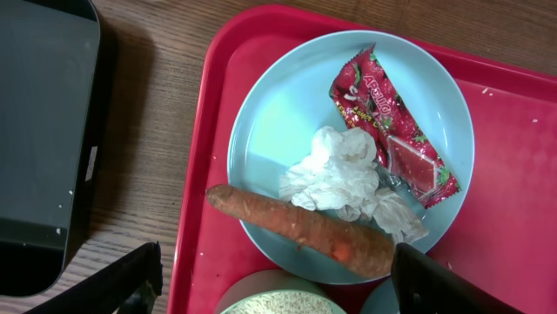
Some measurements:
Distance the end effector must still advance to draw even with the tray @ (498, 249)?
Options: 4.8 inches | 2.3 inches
4.8 inches

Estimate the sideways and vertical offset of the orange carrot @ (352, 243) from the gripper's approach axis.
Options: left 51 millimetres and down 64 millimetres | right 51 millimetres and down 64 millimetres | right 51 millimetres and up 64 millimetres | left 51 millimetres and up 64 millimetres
right 51 millimetres and down 64 millimetres

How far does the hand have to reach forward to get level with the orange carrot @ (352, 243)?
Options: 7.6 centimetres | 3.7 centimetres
7.6 centimetres

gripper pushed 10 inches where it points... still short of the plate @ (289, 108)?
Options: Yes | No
No

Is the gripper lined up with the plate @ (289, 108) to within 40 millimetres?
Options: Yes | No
Yes

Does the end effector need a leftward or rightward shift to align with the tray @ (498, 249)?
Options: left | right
right

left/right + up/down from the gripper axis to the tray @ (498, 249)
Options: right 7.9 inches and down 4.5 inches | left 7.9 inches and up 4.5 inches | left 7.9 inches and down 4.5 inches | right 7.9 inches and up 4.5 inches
right 7.9 inches and down 4.5 inches

